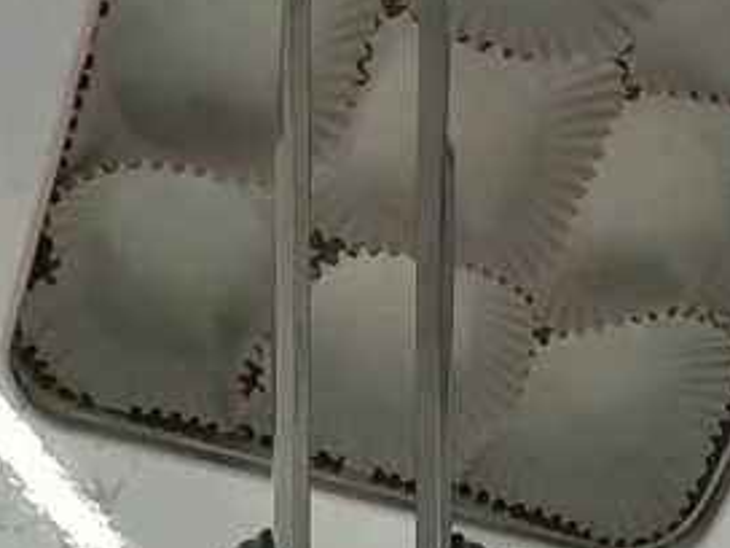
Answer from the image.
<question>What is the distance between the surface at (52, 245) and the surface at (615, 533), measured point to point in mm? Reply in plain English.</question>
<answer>Measured point to point, the surface at (52, 245) and the surface at (615, 533) are 160 mm apart.</answer>
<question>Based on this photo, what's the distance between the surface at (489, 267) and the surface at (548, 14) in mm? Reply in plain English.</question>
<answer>The surface at (548, 14) lies at a distance from the surface at (489, 267) of about 59 mm.</answer>
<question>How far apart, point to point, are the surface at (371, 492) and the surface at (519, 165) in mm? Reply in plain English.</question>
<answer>The surface at (371, 492) and the surface at (519, 165) sit about 90 mm from each other.</answer>
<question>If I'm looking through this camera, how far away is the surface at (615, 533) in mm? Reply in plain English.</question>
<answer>The surface at (615, 533) sits 274 mm from the camera.</answer>
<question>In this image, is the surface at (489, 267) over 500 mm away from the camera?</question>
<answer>No.</answer>
